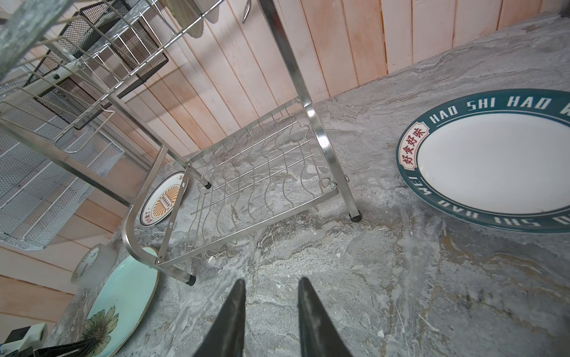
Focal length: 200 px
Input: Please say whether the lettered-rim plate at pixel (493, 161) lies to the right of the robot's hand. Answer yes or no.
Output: Yes
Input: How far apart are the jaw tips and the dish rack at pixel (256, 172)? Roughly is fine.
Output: 381 millimeters
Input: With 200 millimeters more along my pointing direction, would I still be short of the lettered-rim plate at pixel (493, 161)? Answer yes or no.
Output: No
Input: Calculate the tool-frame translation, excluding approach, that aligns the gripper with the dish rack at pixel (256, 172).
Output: Left: 30 millimeters; down: 119 millimeters
